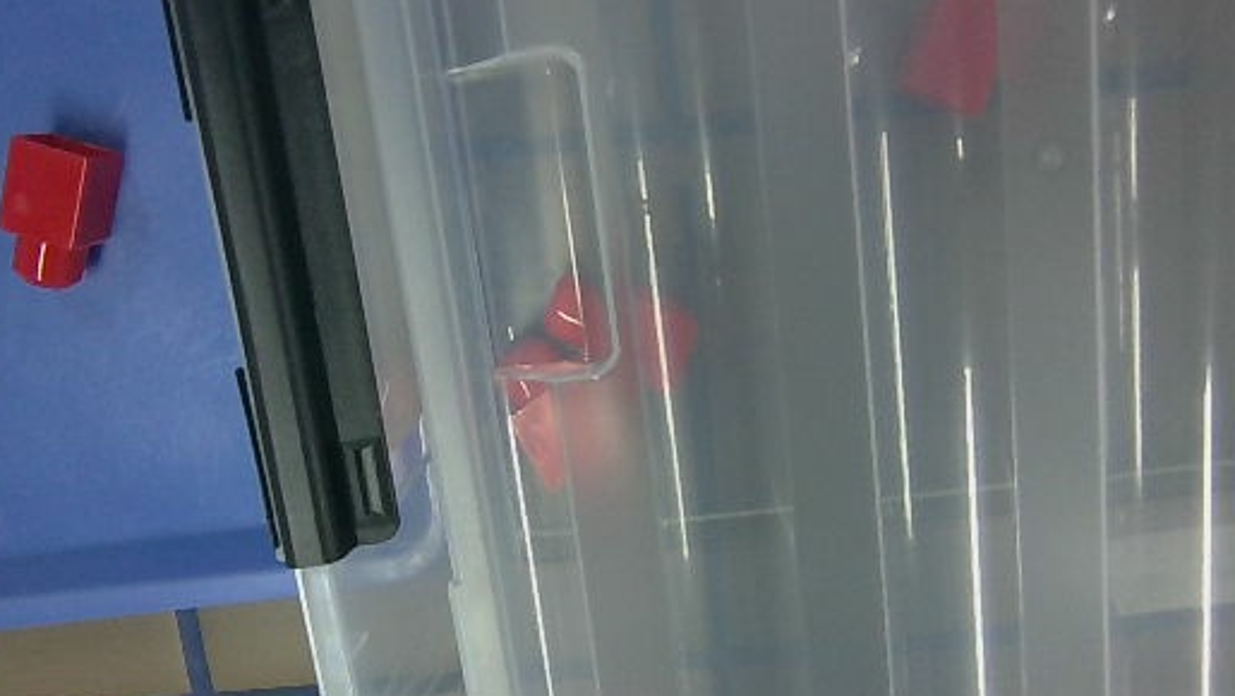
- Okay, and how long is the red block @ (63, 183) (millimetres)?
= 59
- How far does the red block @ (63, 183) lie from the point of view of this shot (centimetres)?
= 42.2
